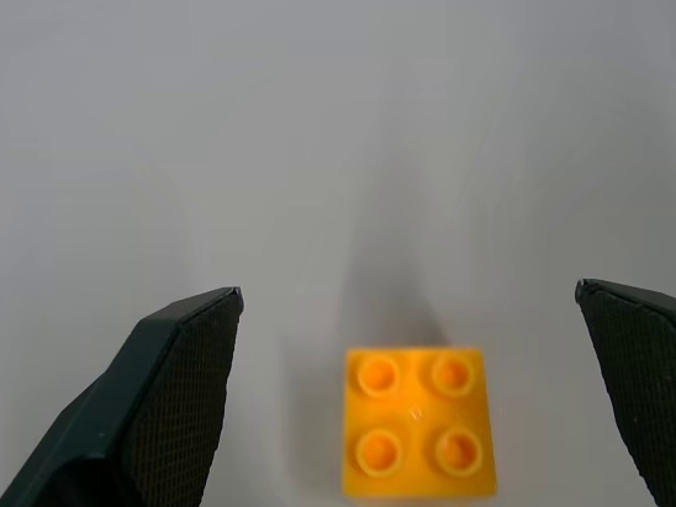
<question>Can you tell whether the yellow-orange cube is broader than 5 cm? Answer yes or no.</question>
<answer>No.</answer>
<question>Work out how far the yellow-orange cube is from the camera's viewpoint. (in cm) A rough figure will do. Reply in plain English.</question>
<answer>From the lens, the yellow-orange cube is about 12 cm away.</answer>
